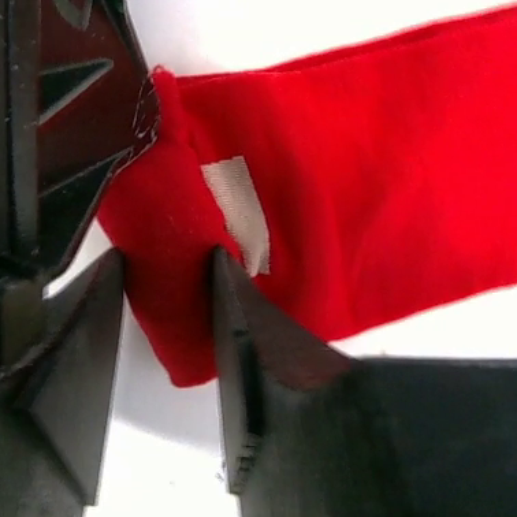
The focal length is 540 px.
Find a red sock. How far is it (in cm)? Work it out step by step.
Pixel: (411, 173)
Edges: (345, 49), (395, 318)
Apparent size = √((395 − 345)² + (318 − 49)²) = 274 px
True size ≈ 8.0 cm
Depth = focal length × true size / apparent size = 540 × 8.0 / 274 = 15.8 cm
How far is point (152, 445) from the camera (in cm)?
16.5
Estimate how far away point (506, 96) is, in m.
0.155
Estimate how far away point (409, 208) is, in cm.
15.2
